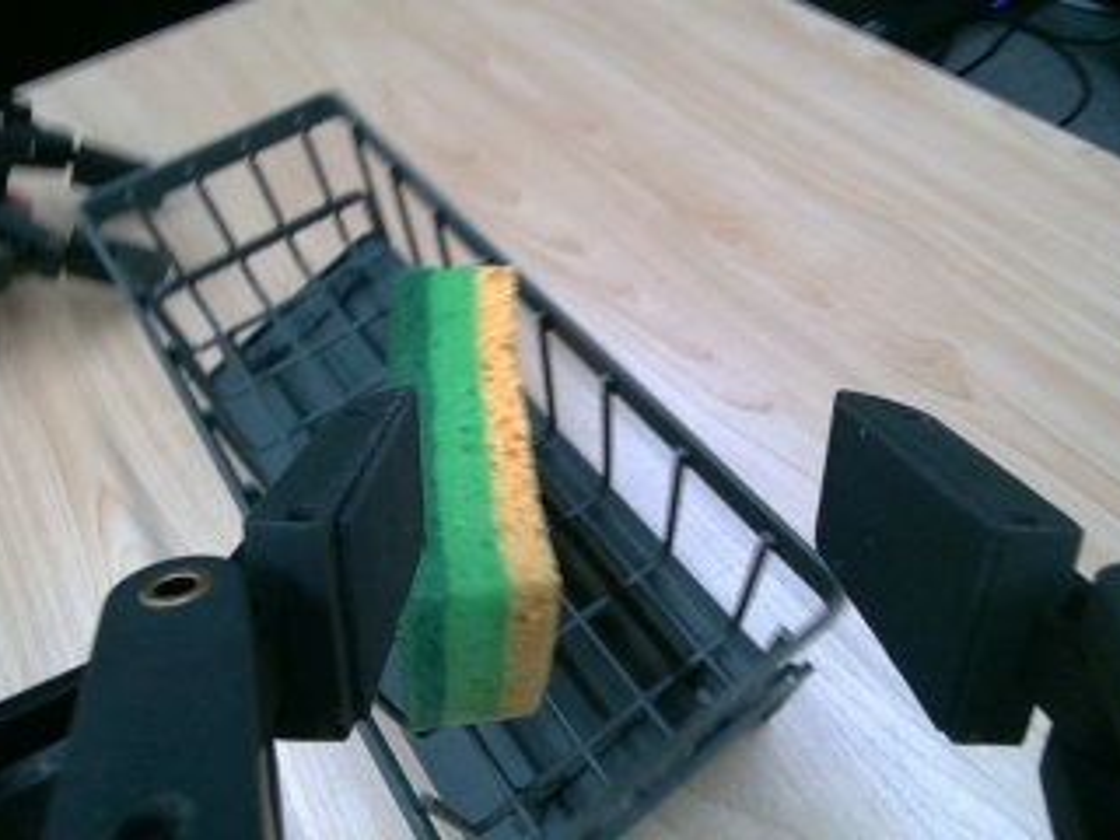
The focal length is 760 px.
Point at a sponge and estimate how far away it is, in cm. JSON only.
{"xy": [477, 624], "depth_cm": 13.4}
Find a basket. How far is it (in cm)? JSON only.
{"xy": [281, 232], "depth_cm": 28.1}
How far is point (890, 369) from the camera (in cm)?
30.2
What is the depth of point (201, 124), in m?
0.423
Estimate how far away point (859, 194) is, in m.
0.360
